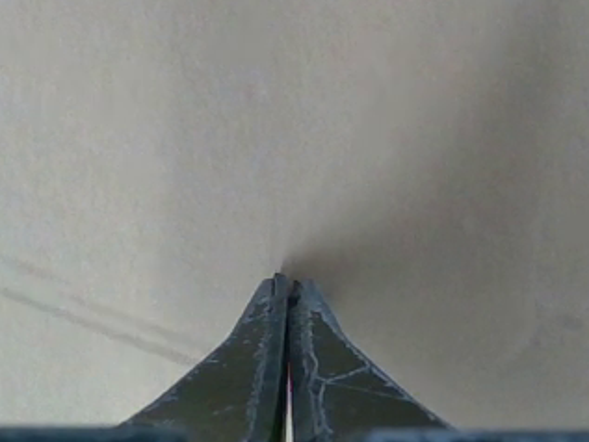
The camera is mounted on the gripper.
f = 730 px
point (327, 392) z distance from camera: 0.09 m
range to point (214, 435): 0.07 m
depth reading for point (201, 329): 0.16 m
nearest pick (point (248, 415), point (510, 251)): Point (248, 415)
